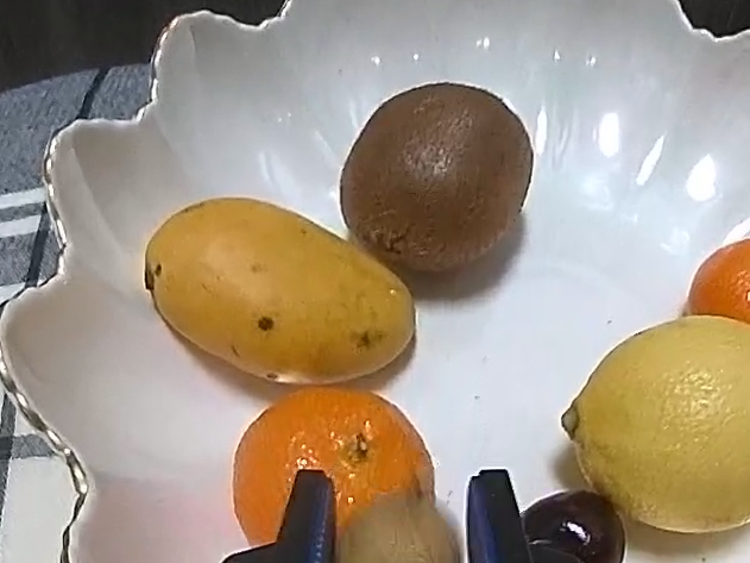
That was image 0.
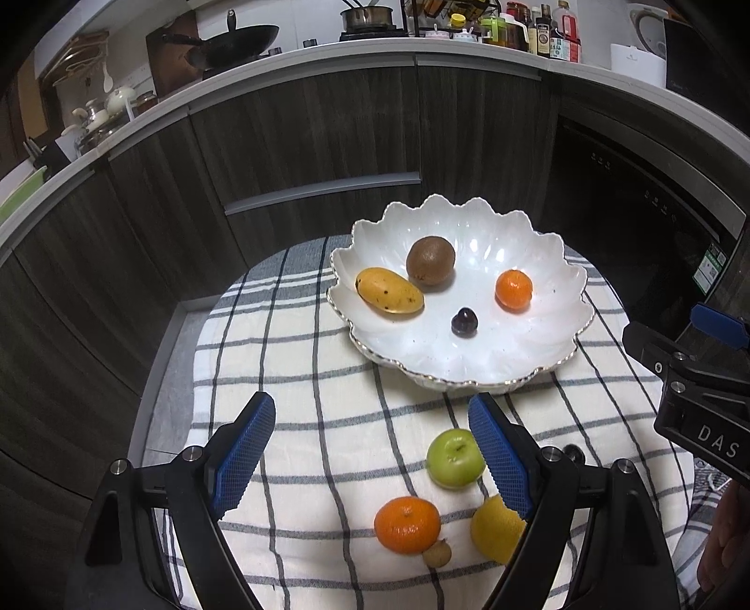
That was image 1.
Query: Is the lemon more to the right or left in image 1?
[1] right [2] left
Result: 1
